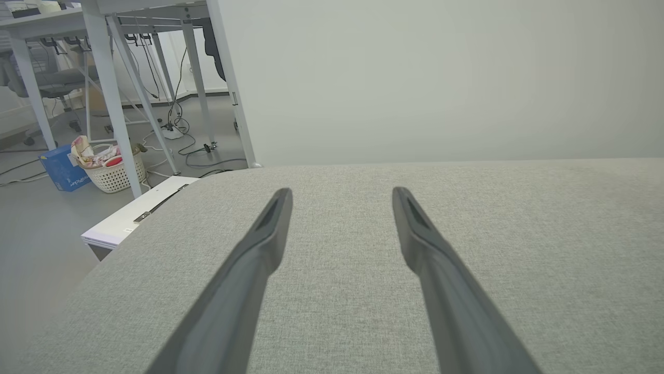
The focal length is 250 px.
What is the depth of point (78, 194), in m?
1.227
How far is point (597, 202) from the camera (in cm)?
31.4
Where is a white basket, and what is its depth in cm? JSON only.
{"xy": [117, 173], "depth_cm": 115.4}
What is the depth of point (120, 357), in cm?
20.3
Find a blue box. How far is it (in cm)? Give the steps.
Pixel: (60, 173)
Edge pixels: (53, 149), (76, 189)
Span in the image = sqrt((76 - 53)^2 + (189 - 149)^2) = 46 px
Actual span ≈ 21.6 cm
Distance from the camera = focal length * actual span / span in the image = 250 * 21.6 / 46 = 117.4 cm
